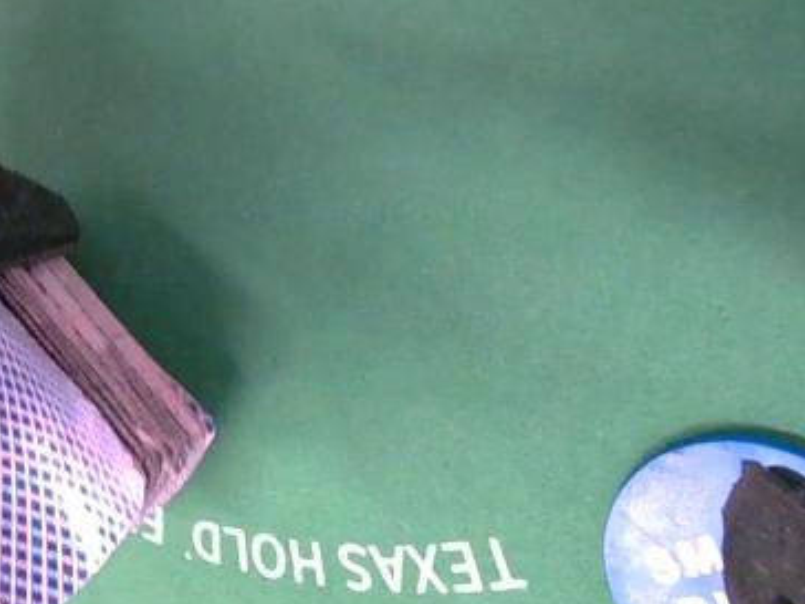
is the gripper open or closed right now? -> it looks open
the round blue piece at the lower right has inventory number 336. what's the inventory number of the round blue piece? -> 336
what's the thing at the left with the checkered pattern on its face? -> it looks like a stack of playing cards.
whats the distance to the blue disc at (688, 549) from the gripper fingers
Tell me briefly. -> That's about 90 mm.
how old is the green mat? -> there's no way to tell its age from the photo.
